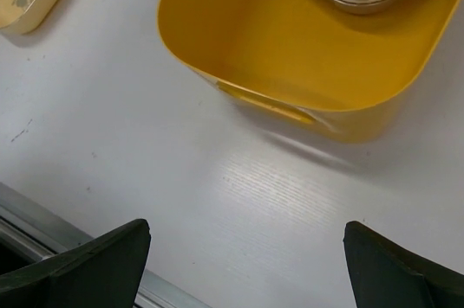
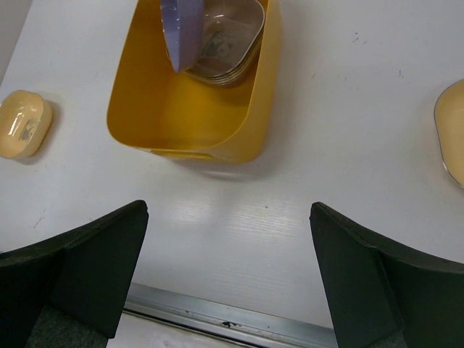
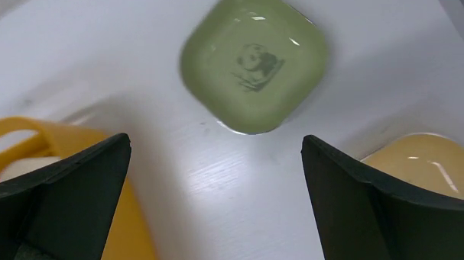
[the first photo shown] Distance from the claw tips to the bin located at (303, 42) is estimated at 0.267 m.
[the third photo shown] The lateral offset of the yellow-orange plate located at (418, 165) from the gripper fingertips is 0.202 m to the right.
